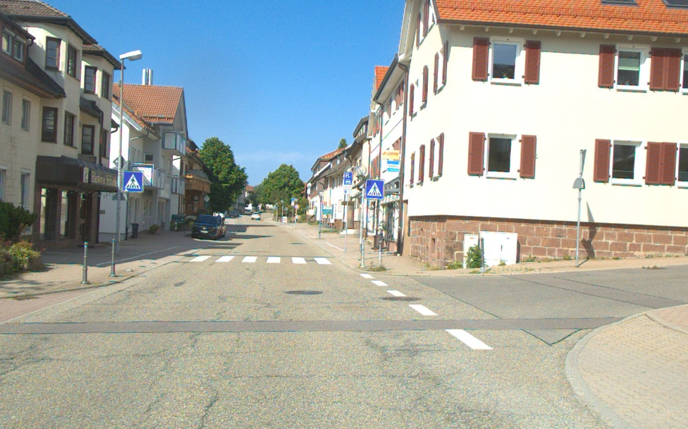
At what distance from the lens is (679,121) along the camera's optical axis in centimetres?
2290

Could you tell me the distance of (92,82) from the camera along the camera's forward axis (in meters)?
36.7

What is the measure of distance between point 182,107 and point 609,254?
38452 mm

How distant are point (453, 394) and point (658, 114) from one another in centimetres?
1941

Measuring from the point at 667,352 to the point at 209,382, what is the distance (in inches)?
207

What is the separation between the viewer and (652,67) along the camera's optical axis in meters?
22.8

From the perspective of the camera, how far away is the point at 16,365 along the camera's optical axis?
7.33 meters

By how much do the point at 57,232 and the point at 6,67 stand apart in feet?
30.7

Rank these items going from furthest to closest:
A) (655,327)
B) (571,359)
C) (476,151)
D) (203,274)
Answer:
(476,151) > (203,274) > (655,327) > (571,359)

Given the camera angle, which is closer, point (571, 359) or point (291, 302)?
point (571, 359)

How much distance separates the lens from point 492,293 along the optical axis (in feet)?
49.2

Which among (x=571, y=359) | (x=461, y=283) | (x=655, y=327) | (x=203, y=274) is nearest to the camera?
(x=571, y=359)

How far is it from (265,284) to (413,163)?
1389 cm

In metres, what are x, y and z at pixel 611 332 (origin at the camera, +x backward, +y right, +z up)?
(-9.35, 3.50, -1.48)

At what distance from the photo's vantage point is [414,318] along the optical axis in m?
11.1

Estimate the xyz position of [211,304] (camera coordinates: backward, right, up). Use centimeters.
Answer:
(-1286, -240, -156)

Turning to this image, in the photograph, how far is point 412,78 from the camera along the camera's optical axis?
31.2 meters

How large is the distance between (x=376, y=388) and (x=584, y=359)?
2.66 meters

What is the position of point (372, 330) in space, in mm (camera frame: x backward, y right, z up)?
(-9924, 399, -1544)

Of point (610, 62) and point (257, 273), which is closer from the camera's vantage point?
point (257, 273)

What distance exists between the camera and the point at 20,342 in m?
8.72

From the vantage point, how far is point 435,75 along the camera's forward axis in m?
25.5

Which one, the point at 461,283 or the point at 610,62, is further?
the point at 610,62
